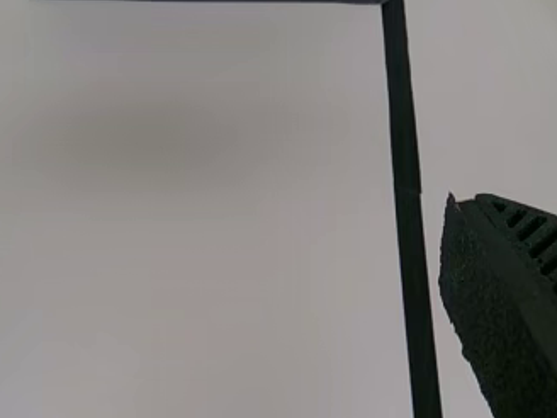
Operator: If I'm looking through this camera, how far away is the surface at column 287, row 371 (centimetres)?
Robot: 42.4 centimetres
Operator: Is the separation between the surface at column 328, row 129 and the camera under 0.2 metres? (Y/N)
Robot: N
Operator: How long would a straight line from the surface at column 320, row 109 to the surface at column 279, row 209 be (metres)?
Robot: 0.086 metres
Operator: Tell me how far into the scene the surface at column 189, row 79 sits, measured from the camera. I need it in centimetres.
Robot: 50.1 centimetres
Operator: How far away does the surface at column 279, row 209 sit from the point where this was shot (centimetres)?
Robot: 46.5 centimetres
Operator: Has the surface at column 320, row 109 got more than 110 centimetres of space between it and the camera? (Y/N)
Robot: N
